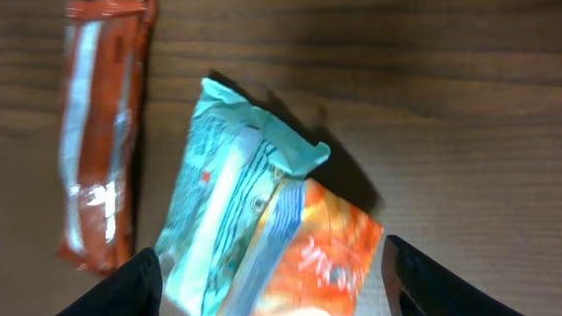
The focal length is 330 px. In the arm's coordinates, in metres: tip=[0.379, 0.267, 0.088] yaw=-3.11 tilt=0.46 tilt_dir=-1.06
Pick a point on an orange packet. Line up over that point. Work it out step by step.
Orange packet: pixel (317, 259)
Spot straight below the gripper: (286, 231)
Offset right in the picture ≈ 0.014 m
Offset up in the picture ≈ -0.010 m
Picture right, in the arm's axes = (cos(yaw), sin(yaw)) = (cos(-3.11), sin(-3.11)) = (-1.000, -0.032)
Picture up, in the arm's axes = (-sin(yaw), cos(yaw)) = (0.032, -1.000)
Move = offset right × picture right + offset up × picture up = 0.014 × (-1.000, -0.032) + (-0.010) × (0.032, -1.000) = (-0.014, 0.010) m
Target = tip + move = (0.379, 0.267) + (-0.014, 0.010) = (0.365, 0.277) m
Length of the move = √((-0.014)² + 0.010²) = 0.017 m
Lined up before moving (within 0.02 m)? 0.017 < 0.02, so yes
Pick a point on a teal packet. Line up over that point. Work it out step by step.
Teal packet: pixel (220, 224)
Spot straight below the gripper: (286, 231)
Offset right in the picture ≈ -0.033 m
Offset up in the picture ≈ -0.001 m
Picture right, in the arm's axes = (cos(yaw), sin(yaw)) = (cos(-3.11), sin(-3.11)) = (-1.000, -0.032)
Picture up, in the arm's axes = (-sin(yaw), cos(yaw)) = (0.032, -1.000)
Move = offset right × picture right + offset up × picture up = -0.033 × (-1.000, -0.032) + (-0.001) × (0.032, -1.000) = (0.033, 0.002) m
Target = tip + move = (0.379, 0.267) + (0.033, 0.002) = (0.412, 0.269) m
Length of the move = √(0.033² + 0.002²) = 0.033 m
Lined up before moving (within 0.02 m)? 0.033 ≥ 0.02, so no
